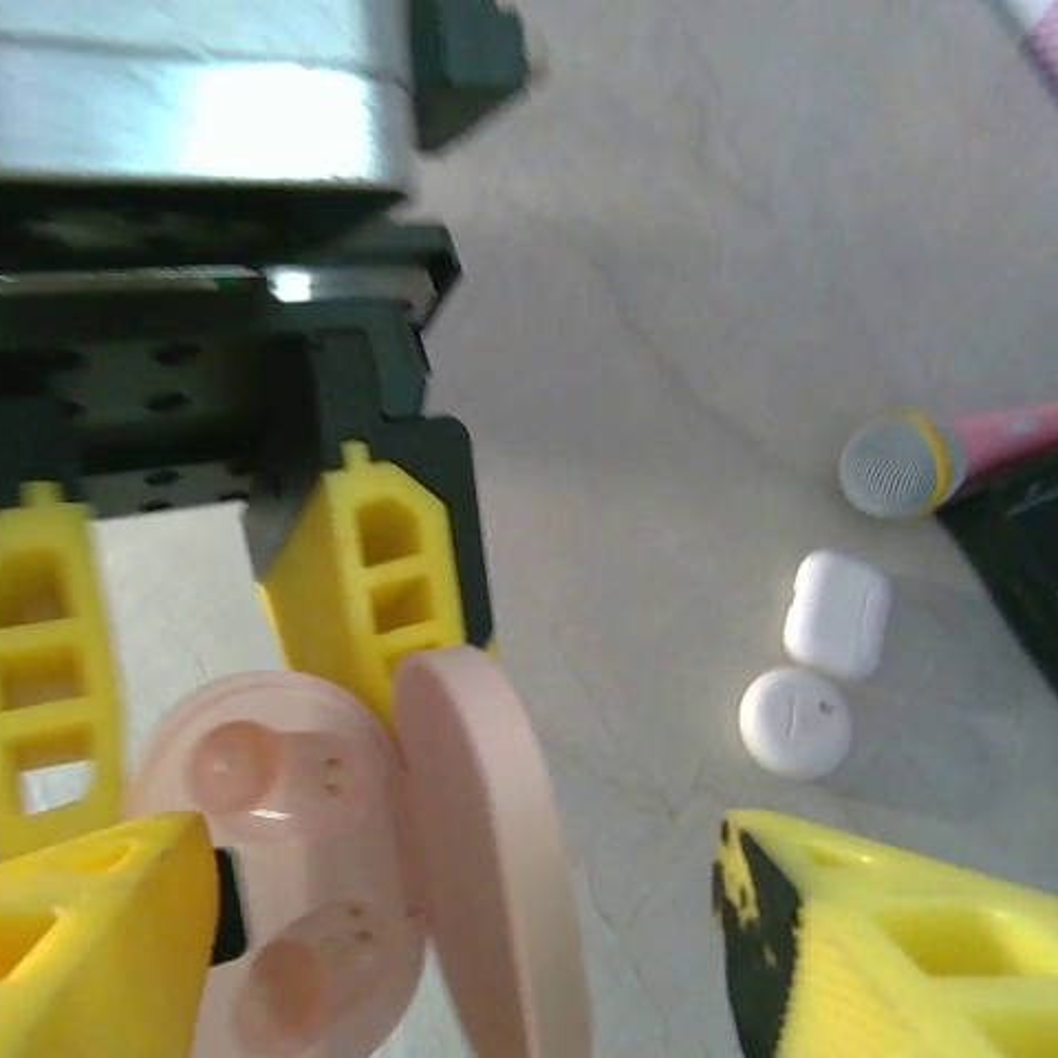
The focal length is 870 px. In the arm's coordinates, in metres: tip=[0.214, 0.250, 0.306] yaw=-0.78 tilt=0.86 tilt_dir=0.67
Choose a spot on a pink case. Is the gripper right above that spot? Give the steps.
Pink case: at (375, 847)
Where the gripper would land: (451, 862)
Offset right in the picture: about -0.008 m
Offset up in the picture: about 0.003 m
Picture right, in the arm's axes = (cos(yaw), sin(yaw)) = (cos(-0.78), sin(-0.78)) = (0.711, -0.703)
Picture up, in the arm's axes = (-sin(yaw), cos(yaw)) = (0.703, 0.711)
Move = offset right * picture right + offset up * picture up = -0.008 * (0.711, -0.703) + 0.003 * (0.703, 0.711) = (-0.004, 0.008) m
Target = tip + move = (0.214, 0.250) + (-0.004, 0.008) = (0.210, 0.258) m
Distance to move = sqrt((-0.004)^2 + 0.008^2) = 0.009 m
Lined up (within 0.02 m)? 0.009 < 0.02, so yes
